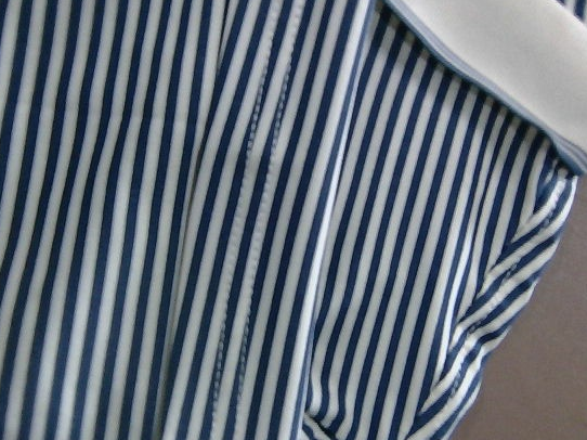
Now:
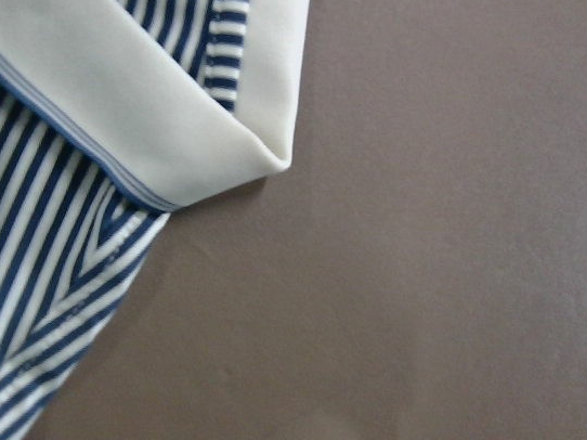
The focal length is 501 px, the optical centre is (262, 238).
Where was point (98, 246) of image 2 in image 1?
[534, 211]
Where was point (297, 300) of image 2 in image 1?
out of view
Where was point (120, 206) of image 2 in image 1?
[551, 171]
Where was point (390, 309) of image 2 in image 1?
out of view
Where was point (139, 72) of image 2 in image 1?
[562, 41]
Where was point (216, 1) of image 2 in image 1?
out of view
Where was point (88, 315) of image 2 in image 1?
[523, 277]
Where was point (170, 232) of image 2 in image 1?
[582, 193]
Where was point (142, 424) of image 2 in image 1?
[574, 375]
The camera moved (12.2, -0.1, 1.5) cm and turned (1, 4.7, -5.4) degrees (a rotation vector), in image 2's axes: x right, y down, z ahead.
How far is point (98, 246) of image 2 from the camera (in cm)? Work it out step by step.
In image 1: (534, 211)
Lens distortion: small
With the camera's turn undone = (534, 211) rotated by (-1, -4.7, 5.4) degrees = (484, 243)
Disparity in x = 484 − 98 = 386 px
Pixels from centre = 484 − 262 = 222 px
Depth = (focal length × move right − pixels from centre × move ahead) ÷ disparity = (501 × 12.2 − 222 × 1.5) ÷ 386 = (6112.2 − 333) ÷ 386 = 5779.2 ÷ 386 = 15.0 cm
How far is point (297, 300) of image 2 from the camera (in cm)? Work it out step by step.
In image 1: out of view, so can't triangulate
Estimated depth ≈ 16.6 cm
